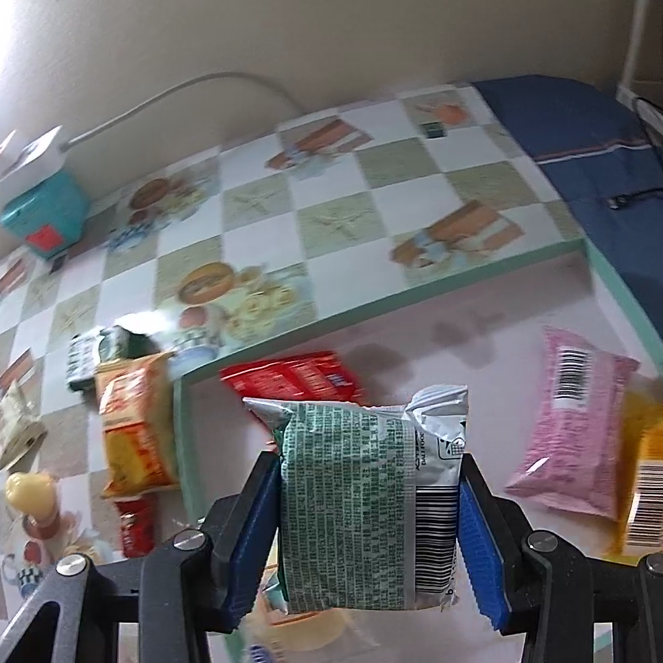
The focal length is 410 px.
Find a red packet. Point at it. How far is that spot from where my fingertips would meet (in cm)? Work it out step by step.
Where the fingertips would meet: at (364, 466), depth ≈ 12.9 cm
Red packet: at (290, 377), depth ≈ 22.2 cm
Ahead = object depth − fingertip depth = 22.2 − 12.9 = 9.3 cm
Right of the fingertips ≈ -4.0 cm
Down from the fingertips ≈ -2.3 cm
Distance = √(ahead² + right² + down²) = √(9.3² + (-4.0)² + (-2.3)²) = 10.4 cm
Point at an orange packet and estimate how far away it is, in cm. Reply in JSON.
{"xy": [135, 430], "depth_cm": 22.2}
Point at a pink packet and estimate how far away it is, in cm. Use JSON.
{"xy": [571, 423], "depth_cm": 18.9}
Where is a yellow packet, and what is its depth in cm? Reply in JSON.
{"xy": [660, 478], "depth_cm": 16.1}
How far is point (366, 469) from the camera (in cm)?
10.6
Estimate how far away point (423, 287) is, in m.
0.250
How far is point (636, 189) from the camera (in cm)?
30.3
